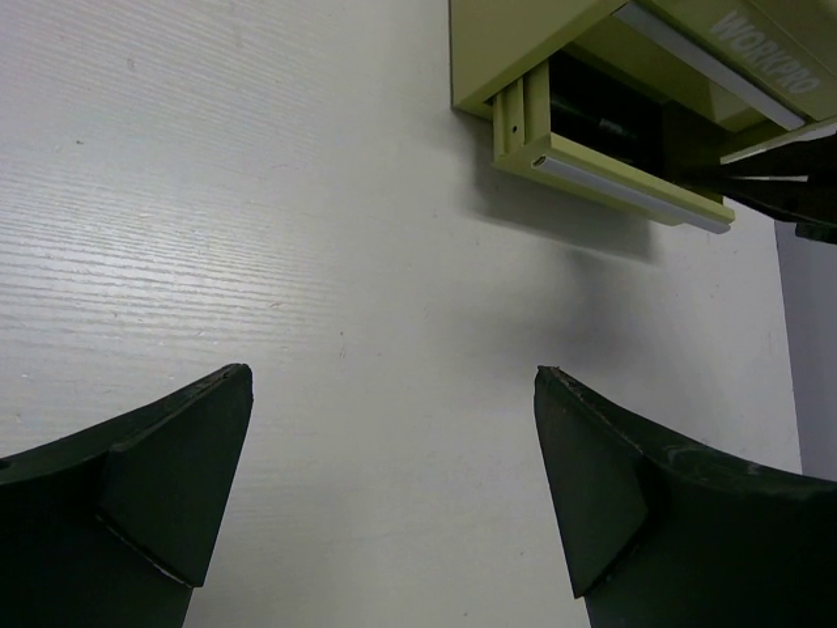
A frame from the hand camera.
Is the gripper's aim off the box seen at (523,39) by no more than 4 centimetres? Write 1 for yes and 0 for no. 0
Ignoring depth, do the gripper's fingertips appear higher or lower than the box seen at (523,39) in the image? Lower.
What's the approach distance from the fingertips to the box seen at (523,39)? Approx. 0.261 metres.
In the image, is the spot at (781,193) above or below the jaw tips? Above.
